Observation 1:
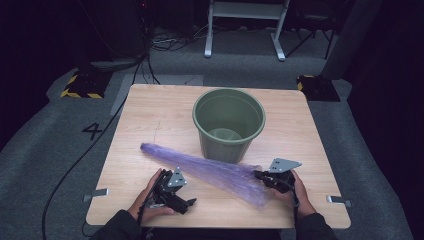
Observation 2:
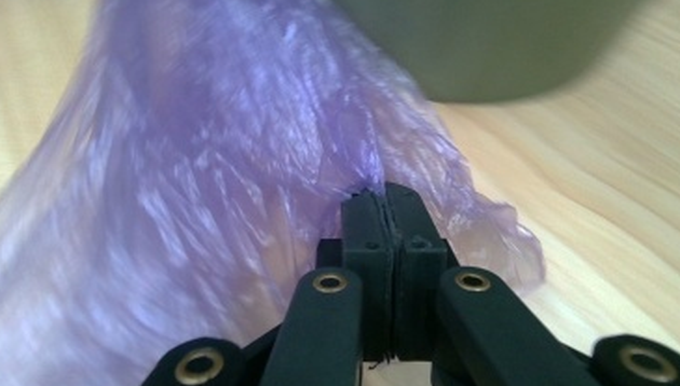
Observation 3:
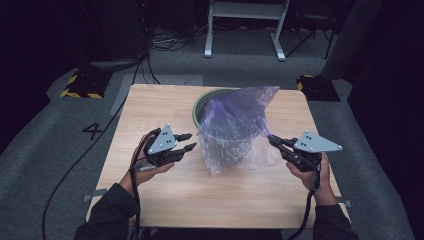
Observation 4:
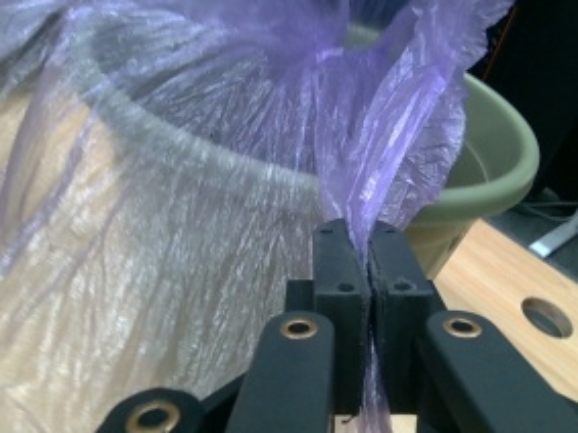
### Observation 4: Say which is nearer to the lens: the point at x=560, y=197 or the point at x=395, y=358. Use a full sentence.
Of the point at x=560, y=197 and the point at x=395, y=358, nearest the camera position is the point at x=395, y=358.

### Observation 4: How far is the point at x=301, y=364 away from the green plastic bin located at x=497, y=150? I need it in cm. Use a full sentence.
Taking depth into account, the point at x=301, y=364 and the green plastic bin located at x=497, y=150 are 20.3 cm apart.

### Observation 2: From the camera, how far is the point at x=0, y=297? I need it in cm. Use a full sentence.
Along the camera's viewing axis, the point at x=0, y=297 is 8.6 cm out.

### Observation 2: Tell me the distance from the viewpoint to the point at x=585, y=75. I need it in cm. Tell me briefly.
The depth of the point at x=585, y=75 is 16.2 cm.

